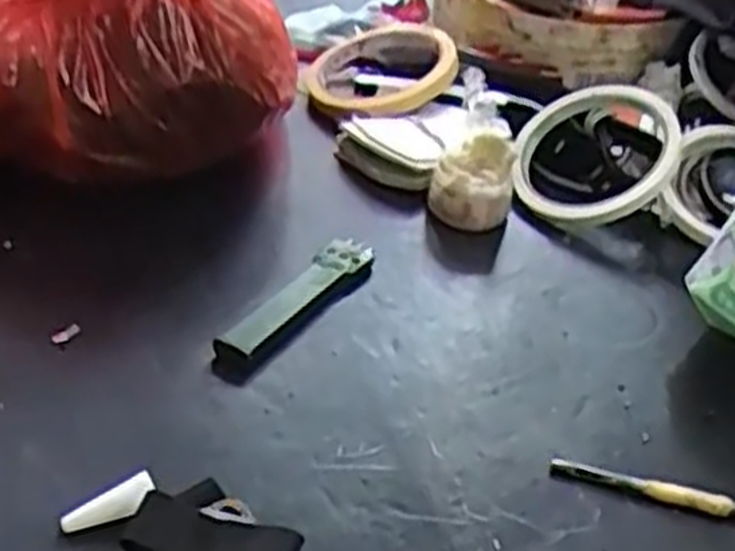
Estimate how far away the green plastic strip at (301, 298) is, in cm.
48.5
